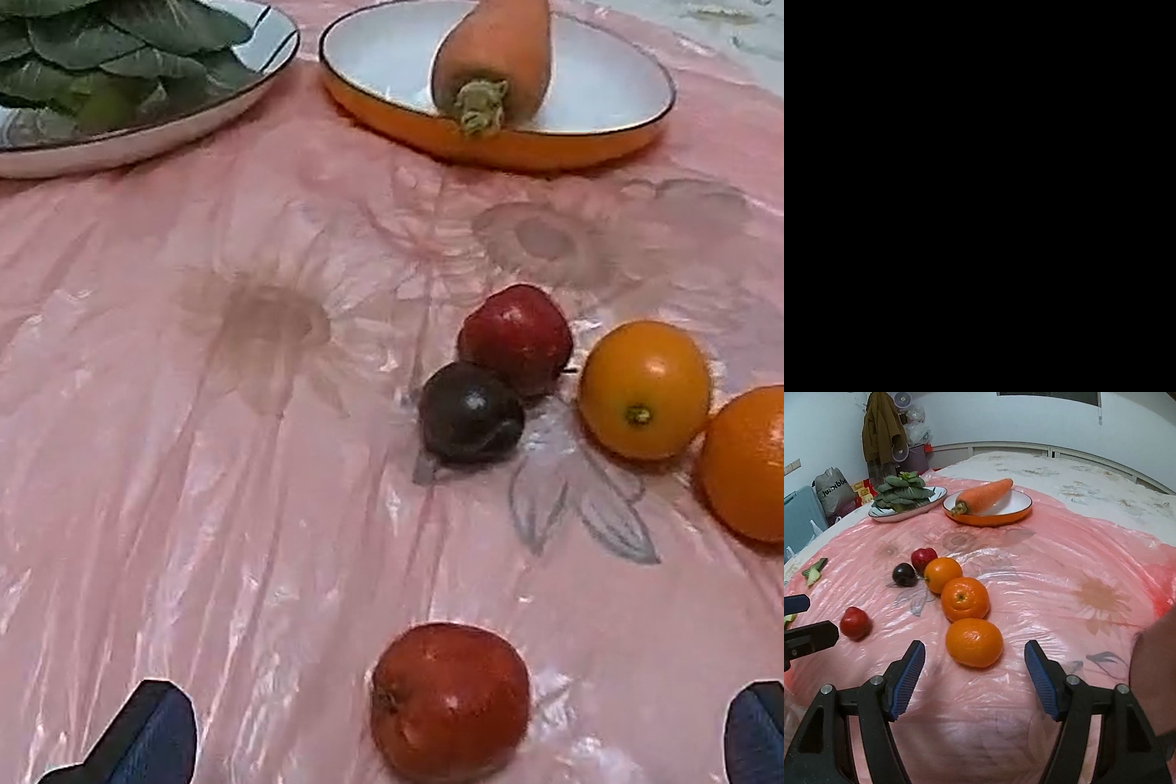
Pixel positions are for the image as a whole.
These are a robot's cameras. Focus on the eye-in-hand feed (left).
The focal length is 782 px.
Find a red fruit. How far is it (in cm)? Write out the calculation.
Position in the image: (450, 702)
Endpoints: (369, 706), (531, 706)
Size in pixels = 531 - 369 = 162 px
Actual size ~ 3.3 cm
Depth = focal length * actual size / size in pixels = 782 * 3.3 / 162 = 15.9 cm
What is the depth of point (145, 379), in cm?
20.2
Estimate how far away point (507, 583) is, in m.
0.19
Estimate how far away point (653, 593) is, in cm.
19.2
